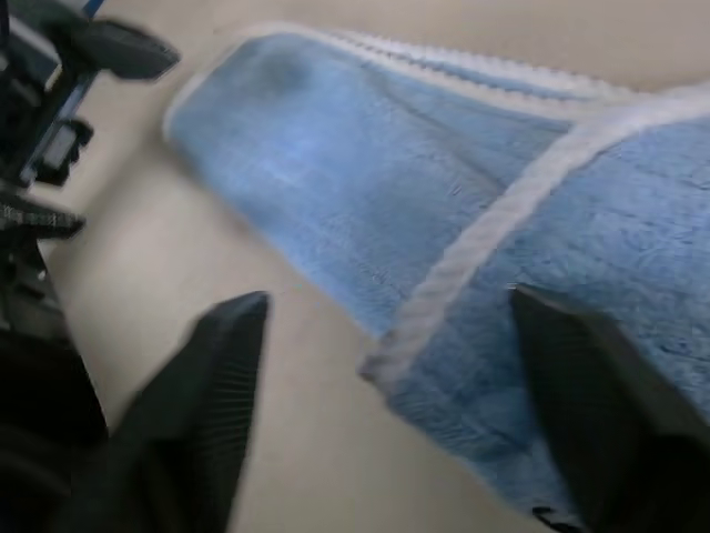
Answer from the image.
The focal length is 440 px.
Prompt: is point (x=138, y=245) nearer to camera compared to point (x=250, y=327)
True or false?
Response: False.

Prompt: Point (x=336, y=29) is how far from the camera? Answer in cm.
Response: Approx. 21.8cm.

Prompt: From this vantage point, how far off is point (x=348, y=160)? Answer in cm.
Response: Approx. 16.3cm.

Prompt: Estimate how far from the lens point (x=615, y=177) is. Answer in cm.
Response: Approx. 9.8cm.

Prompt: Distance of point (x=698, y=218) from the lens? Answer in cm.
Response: Approx. 8.7cm.

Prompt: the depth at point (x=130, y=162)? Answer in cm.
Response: Approx. 30.5cm.

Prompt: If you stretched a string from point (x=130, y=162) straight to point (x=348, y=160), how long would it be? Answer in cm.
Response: Approx. 21.2cm.

